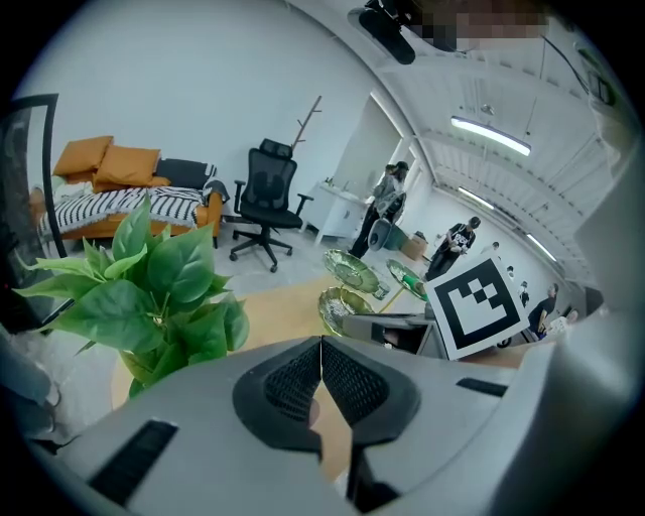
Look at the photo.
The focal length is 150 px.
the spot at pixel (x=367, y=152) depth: 2.301 m
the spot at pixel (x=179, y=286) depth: 0.110 m
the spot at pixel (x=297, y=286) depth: 0.574 m
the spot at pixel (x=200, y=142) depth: 1.026 m
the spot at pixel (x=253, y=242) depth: 1.334 m
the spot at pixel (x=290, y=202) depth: 2.064 m
